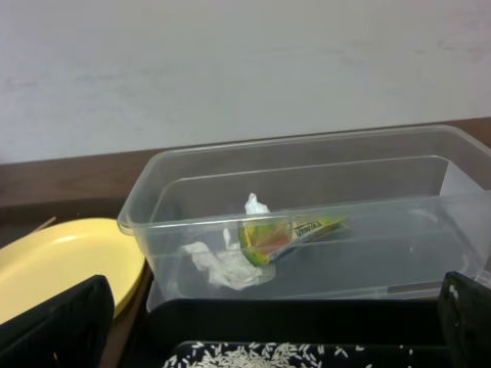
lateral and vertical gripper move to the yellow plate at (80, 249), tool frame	22.0 centimetres left / 15.8 centimetres down
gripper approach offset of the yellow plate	24.0 centimetres
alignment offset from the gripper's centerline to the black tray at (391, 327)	9.2 centimetres right / 13.2 centimetres down
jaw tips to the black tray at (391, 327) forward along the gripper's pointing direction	11.0 centimetres
